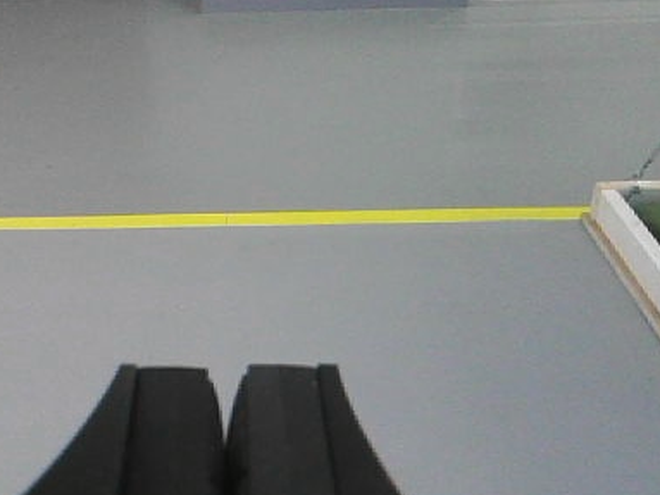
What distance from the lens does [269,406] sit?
0.396ft

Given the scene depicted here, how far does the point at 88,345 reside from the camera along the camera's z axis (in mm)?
1465

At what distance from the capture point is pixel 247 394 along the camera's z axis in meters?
0.133

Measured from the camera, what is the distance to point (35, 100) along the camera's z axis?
7.638ft

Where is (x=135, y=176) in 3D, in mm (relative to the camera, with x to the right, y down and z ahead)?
(-460, -167, 1978)

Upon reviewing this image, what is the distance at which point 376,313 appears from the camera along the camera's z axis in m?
1.572

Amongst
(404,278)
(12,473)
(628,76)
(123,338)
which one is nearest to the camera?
(12,473)

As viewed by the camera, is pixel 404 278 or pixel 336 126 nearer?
pixel 404 278

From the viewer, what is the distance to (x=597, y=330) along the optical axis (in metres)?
1.556

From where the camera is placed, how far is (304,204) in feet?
6.194

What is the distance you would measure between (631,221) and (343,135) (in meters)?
0.756

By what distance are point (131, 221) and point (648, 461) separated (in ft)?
3.526

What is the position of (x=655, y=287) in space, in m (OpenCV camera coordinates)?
(0.564, 0.067, 1.584)

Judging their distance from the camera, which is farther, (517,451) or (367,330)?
(367,330)

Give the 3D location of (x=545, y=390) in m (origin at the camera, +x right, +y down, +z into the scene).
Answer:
(0.337, 0.225, 1.421)

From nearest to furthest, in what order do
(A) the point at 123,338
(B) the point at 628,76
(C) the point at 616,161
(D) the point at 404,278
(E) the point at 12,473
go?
(E) the point at 12,473
(A) the point at 123,338
(D) the point at 404,278
(C) the point at 616,161
(B) the point at 628,76

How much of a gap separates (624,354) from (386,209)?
1.916 feet

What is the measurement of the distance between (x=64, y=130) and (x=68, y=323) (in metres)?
0.833

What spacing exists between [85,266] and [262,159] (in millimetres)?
576

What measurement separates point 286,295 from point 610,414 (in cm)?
57.4

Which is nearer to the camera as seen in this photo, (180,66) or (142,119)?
(142,119)

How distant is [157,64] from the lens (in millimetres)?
2563

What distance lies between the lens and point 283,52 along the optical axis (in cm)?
265.7
